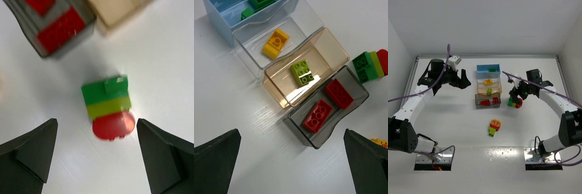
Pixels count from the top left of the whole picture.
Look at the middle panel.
Prompt: How far to the left or right of where the gripper is pointing is the yellow lego at pixel (274, 43)?
Response: Left: 4.1 centimetres

Prompt: distance left right from fingers to the blue container at pixel (218, 18)?
Response: Left: 12.6 centimetres

Prompt: 13 centimetres forward along the gripper axis — would that still leave it short of the yellow lego at pixel (274, 43)?
Response: Yes

Prompt: Depth of the lime lego at pixel (301, 74) from the viewer?
Response: 37.2 centimetres

Prompt: How much do the fingers need to go left or right to get in line with the lime lego at pixel (301, 74)?
Response: Right: 1.3 centimetres

